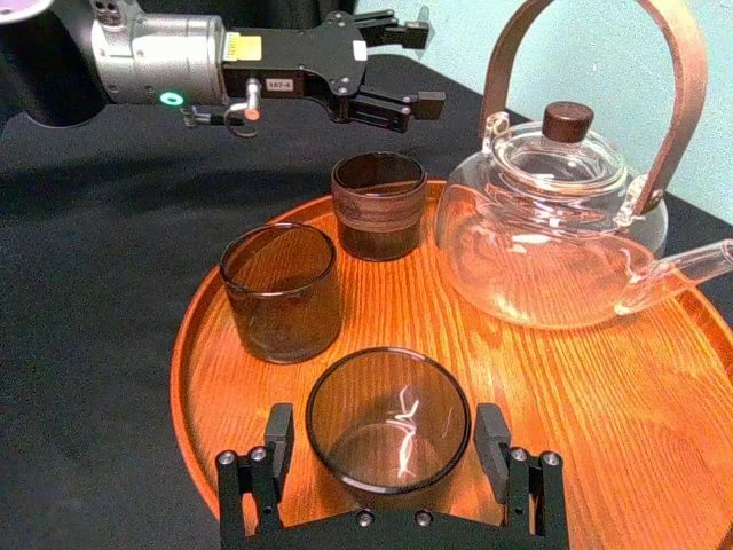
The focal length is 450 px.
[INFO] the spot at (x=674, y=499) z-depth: 21 centimeters
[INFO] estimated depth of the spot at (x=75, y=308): 32 centimeters
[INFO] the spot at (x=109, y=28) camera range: 28 centimeters
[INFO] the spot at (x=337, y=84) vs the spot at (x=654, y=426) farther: The spot at (x=337, y=84)
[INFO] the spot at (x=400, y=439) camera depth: 20 centimeters
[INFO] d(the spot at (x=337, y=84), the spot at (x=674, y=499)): 30 centimeters
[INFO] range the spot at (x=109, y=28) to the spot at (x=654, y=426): 39 centimeters
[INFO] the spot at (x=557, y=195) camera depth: 25 centimeters
